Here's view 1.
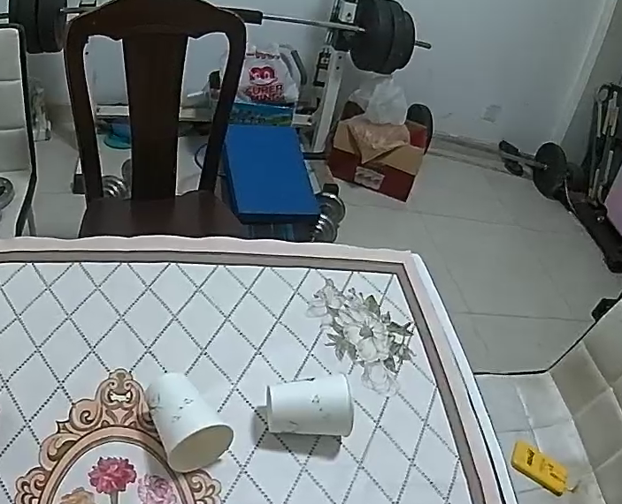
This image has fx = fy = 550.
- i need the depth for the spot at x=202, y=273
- 766 mm
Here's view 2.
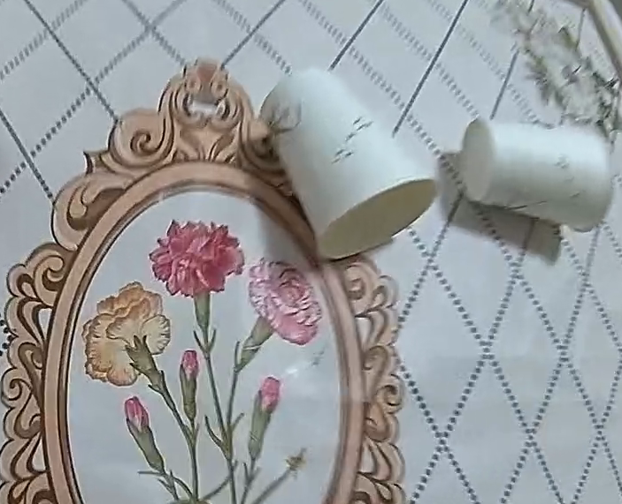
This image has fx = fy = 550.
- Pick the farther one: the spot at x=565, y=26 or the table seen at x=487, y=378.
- the spot at x=565, y=26
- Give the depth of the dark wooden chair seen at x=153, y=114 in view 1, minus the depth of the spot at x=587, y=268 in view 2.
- 913 mm
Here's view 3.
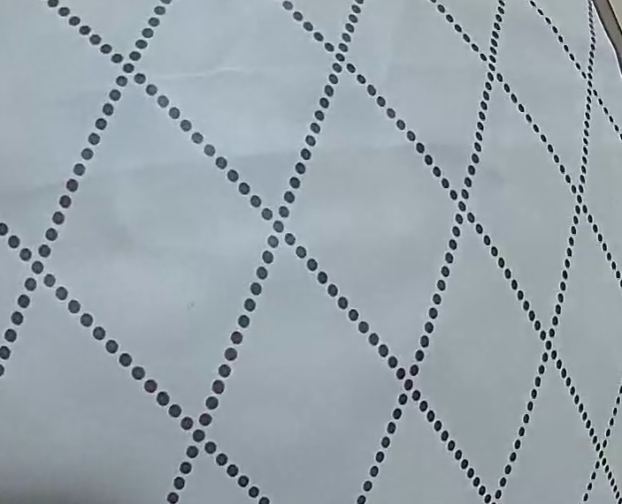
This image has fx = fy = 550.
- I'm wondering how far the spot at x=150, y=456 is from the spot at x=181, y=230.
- 64 mm
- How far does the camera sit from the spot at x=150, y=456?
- 137 mm
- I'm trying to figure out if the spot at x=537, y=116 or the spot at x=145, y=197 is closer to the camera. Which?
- the spot at x=145, y=197
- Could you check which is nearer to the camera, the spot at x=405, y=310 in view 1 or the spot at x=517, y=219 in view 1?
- the spot at x=405, y=310 in view 1
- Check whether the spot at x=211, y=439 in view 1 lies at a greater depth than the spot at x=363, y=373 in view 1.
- no
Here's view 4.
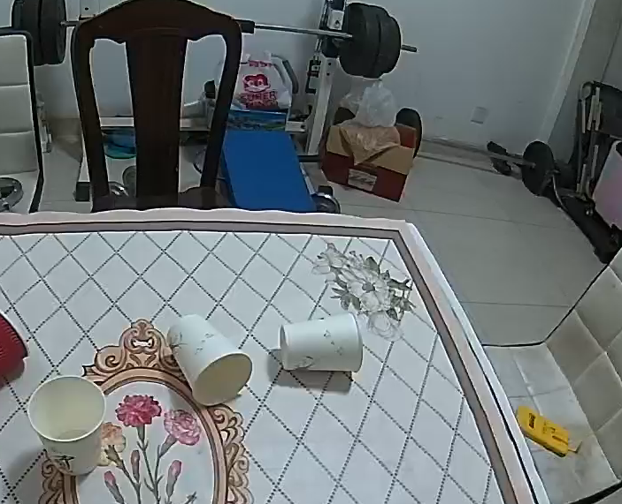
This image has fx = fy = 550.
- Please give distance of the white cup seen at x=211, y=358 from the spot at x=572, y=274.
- 2402 mm
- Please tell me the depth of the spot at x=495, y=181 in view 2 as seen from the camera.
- 325 mm
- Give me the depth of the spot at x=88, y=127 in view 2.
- 305 mm
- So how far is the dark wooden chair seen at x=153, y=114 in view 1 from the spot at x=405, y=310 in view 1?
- 828 mm
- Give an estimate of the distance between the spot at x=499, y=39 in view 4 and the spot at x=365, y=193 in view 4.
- 1268 mm
